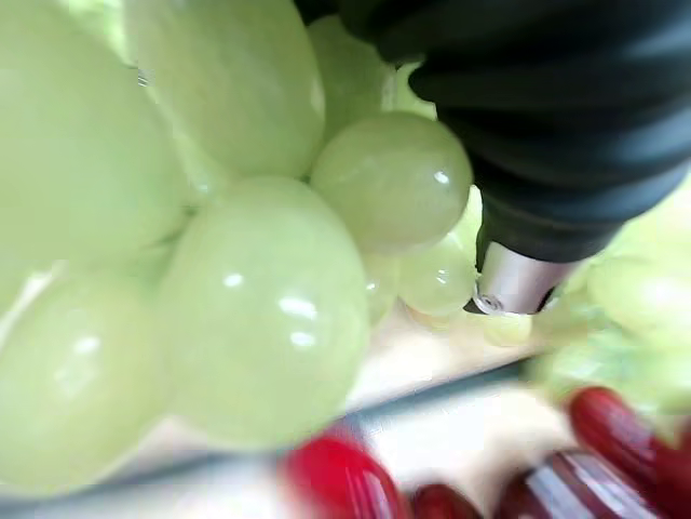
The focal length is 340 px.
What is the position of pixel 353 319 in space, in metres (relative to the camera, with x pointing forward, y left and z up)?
(0.065, 0.000, -0.008)

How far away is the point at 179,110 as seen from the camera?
0.06 m

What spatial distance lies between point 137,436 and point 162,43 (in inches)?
3.05

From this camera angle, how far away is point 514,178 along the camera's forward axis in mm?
63

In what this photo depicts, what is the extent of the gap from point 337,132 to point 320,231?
35 mm

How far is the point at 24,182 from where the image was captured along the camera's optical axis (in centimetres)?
5.1

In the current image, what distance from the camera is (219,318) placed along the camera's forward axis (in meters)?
0.06

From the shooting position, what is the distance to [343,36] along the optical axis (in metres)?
0.07

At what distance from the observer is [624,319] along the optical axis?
0.419 ft

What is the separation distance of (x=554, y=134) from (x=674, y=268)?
0.12 metres

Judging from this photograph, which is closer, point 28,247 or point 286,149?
point 28,247

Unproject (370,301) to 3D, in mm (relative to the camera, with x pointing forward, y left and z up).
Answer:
(89, -5, -6)

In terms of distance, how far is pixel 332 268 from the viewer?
62 mm

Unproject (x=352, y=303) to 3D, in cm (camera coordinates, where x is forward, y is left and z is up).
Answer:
(6.5, 0.0, -0.5)

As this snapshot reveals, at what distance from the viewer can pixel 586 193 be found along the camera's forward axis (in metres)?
0.06

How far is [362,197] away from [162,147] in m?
0.04

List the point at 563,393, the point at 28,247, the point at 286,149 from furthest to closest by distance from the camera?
the point at 563,393
the point at 286,149
the point at 28,247

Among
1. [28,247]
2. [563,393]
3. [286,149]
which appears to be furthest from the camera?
[563,393]

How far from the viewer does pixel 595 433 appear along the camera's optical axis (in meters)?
0.08

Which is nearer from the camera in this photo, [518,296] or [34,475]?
[34,475]

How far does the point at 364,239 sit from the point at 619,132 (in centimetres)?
4.5

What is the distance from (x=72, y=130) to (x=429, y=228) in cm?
6.4
